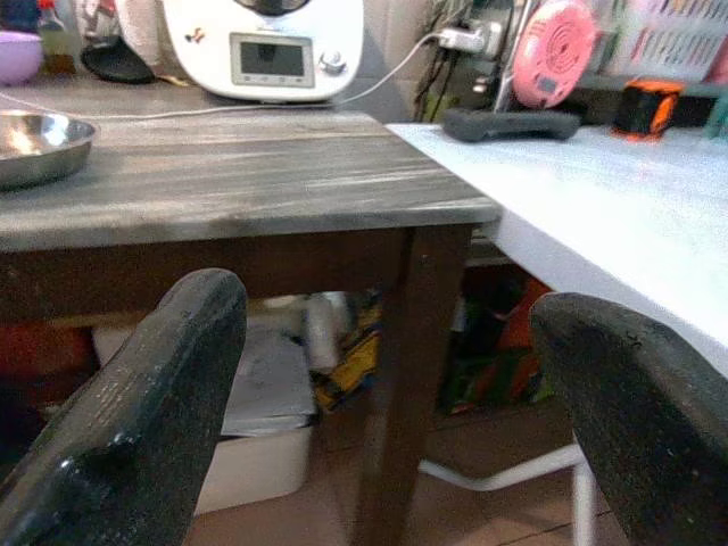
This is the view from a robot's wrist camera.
Need depth of the surface at [32, 192] from the camera. I need it in mm.
351 mm
Which is the closer of the two, the surface at [253, 120] or the surface at [183, 421]?
the surface at [183, 421]
Depth order question: does the surface at [307, 130] come after the surface at [399, 190] going away from the camera?
yes
Let me know the depth of the surface at [56, 239]. I need it in mm.
307 mm
Any idea how far the surface at [183, 421] is from the surface at [56, 239]? I need it in mm.
302 mm
distance from camera to the surface at [414, 468]? I need it in mm.
620 mm
